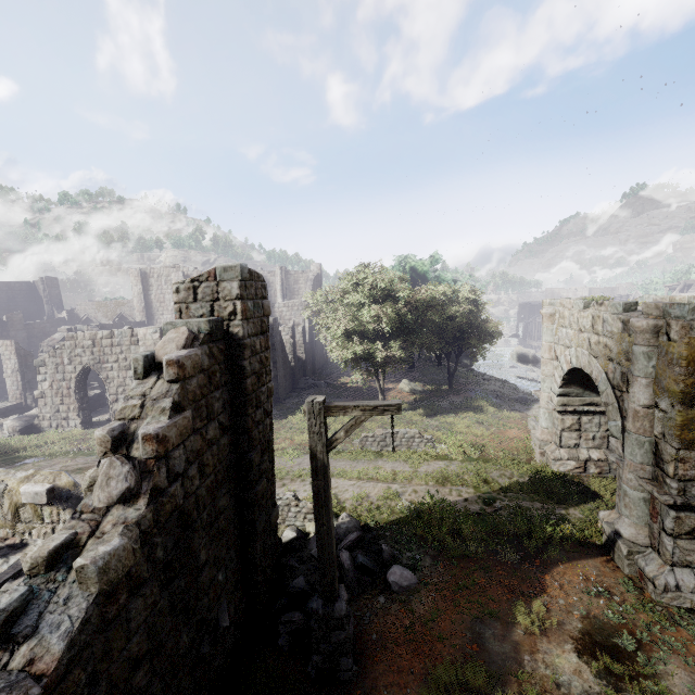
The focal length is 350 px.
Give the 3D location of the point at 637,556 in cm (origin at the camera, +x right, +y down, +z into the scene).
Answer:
(633, 455, 757)

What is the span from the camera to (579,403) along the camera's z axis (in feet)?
39.5

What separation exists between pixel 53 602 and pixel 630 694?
7.90 meters

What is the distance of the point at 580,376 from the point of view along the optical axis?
11.5 meters

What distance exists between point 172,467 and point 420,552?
6.95 metres

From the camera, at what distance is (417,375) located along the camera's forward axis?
35125mm

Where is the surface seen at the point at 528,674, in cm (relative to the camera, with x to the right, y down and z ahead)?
(291, 527, 560)

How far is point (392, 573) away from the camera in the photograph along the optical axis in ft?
25.7

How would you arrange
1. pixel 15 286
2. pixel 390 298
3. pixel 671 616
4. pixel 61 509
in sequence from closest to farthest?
pixel 671 616
pixel 61 509
pixel 390 298
pixel 15 286

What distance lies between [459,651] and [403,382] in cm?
2059

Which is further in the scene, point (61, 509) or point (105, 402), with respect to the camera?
point (105, 402)

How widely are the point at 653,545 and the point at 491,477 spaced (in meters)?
4.95

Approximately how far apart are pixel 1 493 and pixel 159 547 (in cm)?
665

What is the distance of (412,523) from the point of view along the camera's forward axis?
984 cm

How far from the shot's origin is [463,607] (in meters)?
7.06

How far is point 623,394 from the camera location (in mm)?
8336

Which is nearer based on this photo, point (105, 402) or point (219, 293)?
point (219, 293)

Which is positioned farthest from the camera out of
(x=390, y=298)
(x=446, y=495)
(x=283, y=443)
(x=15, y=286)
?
(x=15, y=286)

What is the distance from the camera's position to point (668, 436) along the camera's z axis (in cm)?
688

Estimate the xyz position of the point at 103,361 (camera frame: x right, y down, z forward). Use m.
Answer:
(-14.23, 0.79, 20.28)

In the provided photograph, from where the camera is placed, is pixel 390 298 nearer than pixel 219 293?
No

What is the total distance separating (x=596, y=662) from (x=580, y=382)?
808 centimetres

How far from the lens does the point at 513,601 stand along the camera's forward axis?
23.4ft
